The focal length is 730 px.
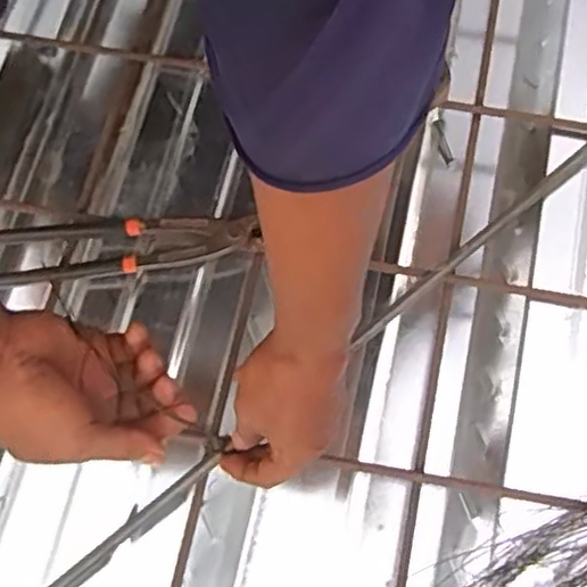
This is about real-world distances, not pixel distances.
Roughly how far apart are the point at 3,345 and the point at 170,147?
0.26m

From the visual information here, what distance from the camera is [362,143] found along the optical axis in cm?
29.1

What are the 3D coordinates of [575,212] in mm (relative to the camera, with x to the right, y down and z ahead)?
(232, -67, 575)

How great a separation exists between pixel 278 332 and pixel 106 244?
242 mm

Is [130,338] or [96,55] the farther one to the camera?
[96,55]

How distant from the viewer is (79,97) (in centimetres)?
70.8

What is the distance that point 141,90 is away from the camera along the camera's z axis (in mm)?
673

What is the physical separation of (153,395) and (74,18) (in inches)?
17.55

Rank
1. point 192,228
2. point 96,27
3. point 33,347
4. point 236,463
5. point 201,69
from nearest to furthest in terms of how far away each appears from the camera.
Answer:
point 33,347 < point 236,463 < point 192,228 < point 201,69 < point 96,27

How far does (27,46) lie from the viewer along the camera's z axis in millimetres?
744

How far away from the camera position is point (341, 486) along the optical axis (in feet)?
1.91

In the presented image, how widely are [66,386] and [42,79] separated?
408 mm

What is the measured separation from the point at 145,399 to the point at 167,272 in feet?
0.46

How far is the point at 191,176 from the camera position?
0.62 metres

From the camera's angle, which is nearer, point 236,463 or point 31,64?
point 236,463

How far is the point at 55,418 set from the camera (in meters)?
0.43

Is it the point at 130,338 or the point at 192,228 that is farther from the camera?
the point at 192,228

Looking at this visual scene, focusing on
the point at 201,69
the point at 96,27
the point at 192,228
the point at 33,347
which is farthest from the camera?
the point at 96,27

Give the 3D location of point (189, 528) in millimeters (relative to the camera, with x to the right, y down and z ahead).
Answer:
(-70, 165, 548)

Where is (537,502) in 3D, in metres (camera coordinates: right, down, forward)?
(0.176, 0.149, 0.517)

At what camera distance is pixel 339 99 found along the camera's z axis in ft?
0.87

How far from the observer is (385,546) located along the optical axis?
61.5cm

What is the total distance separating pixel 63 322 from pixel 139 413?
0.247 feet
